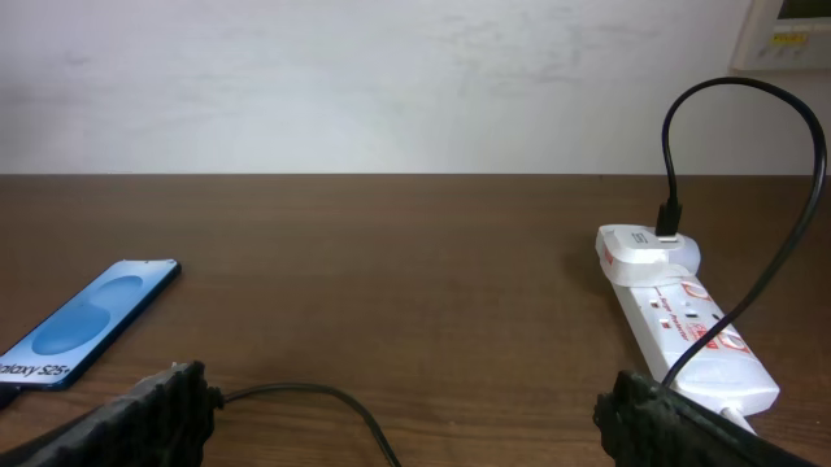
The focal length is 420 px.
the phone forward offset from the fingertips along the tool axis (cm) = 18.7
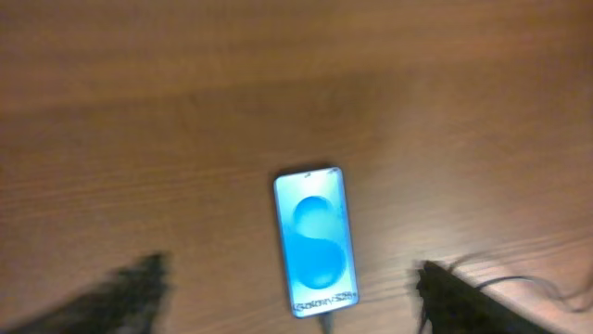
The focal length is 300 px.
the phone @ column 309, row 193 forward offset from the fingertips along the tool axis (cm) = 20.5
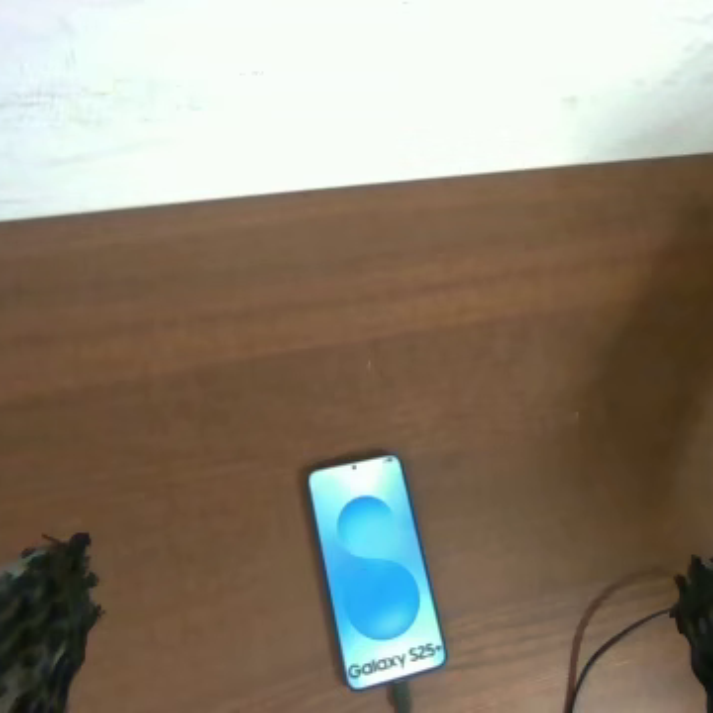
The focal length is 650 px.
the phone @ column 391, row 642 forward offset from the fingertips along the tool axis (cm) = 25.2
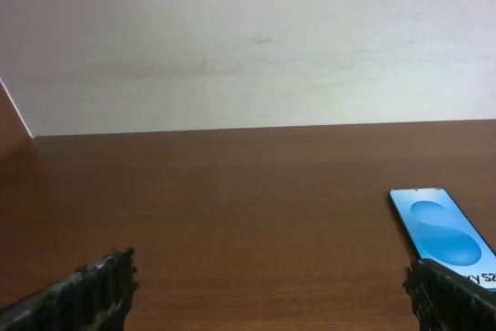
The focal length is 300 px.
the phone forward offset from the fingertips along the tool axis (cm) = 18.1
